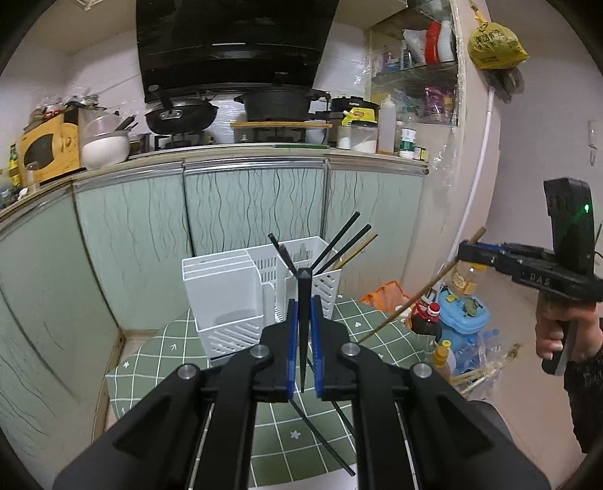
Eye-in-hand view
Input: Range to the spot at (222, 254)? Report lengths in cm.
Output: 34.2 centimetres.
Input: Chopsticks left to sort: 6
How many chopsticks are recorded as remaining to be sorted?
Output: 6 chopsticks
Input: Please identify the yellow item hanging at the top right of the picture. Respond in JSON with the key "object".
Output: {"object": "yellow plastic bag"}
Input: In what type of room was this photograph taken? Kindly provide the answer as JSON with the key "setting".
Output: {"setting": "kitchen"}
Input: From the camera, how far is the white slotted plastic utensil holder near (226, 294)? Report lengths in cm.
Output: 31.6 centimetres.
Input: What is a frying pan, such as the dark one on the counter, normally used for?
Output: It is normally used for frying or cooking food over heat.
